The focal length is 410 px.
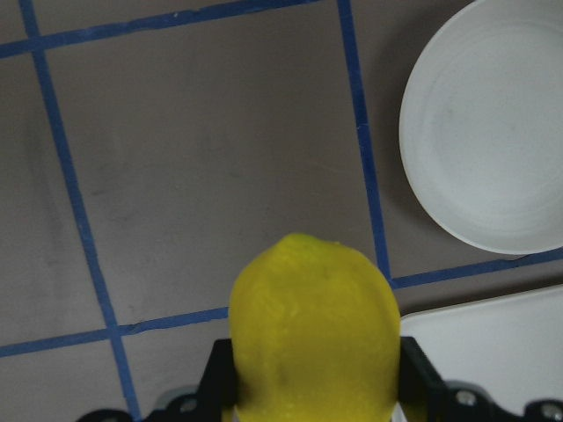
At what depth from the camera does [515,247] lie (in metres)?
0.32

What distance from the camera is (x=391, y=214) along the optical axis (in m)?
0.34

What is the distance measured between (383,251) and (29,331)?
0.31m

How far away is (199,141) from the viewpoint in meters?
0.32

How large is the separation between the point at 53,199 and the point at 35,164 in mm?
30

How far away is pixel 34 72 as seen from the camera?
31.2 cm

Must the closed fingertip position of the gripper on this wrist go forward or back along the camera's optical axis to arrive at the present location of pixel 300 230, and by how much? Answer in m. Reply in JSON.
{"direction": "forward", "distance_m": 0.179}

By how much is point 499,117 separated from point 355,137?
114mm

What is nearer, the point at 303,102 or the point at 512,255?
the point at 303,102

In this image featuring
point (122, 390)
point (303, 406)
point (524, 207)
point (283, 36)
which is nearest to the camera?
point (303, 406)

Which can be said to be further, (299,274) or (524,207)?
(524,207)

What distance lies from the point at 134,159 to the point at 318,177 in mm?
148

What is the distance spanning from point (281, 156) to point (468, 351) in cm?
23.5

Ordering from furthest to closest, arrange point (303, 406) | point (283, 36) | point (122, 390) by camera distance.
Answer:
point (122, 390) → point (283, 36) → point (303, 406)

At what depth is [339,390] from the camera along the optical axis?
131 mm

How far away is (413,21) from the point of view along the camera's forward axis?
312 millimetres

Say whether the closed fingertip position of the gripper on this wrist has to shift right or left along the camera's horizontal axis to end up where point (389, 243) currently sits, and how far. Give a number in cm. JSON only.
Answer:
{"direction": "right", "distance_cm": 7.7}

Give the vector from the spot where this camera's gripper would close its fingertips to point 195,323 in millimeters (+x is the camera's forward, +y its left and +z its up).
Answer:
(190, 87, -38)

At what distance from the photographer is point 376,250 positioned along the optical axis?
343mm

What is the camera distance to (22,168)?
0.32 metres

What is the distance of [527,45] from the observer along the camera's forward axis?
0.31m

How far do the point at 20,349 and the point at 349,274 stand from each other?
1.114 feet

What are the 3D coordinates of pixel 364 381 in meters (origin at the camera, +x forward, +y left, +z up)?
(0.132, -0.026, -0.055)

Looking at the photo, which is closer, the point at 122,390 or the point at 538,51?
the point at 538,51

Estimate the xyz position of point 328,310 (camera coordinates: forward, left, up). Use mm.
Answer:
(134, -15, -33)

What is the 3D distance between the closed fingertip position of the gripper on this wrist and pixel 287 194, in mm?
187

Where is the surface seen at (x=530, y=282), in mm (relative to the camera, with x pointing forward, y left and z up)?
(351, -213, -62)
